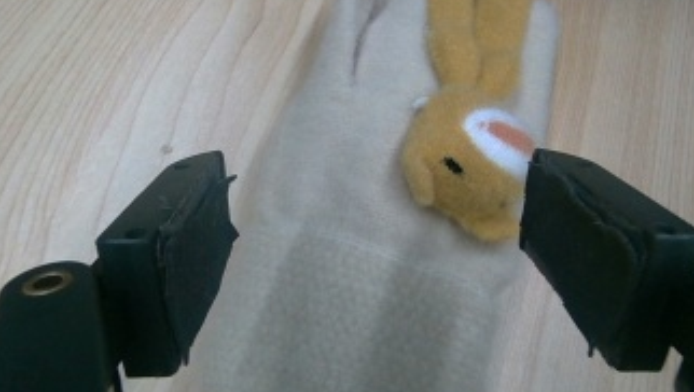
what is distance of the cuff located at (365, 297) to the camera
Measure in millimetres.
~142 mm
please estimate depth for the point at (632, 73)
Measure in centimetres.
~20.8 cm
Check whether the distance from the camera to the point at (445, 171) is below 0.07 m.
nope
